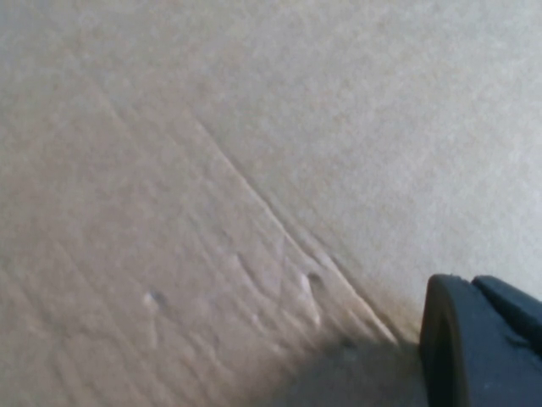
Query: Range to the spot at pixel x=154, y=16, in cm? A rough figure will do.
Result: Roughly 18 centimeters from the viewpoint.
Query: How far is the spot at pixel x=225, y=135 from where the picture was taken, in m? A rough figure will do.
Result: Close to 0.15 meters.
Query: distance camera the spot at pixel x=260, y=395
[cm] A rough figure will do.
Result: Roughly 12 centimeters from the viewpoint.
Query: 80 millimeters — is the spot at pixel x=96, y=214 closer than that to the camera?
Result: no
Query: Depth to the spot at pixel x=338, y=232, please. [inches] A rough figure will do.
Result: Somewhere near 6 inches.
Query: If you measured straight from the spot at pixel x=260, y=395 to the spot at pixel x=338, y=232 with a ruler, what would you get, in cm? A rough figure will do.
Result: It's about 5 centimeters.
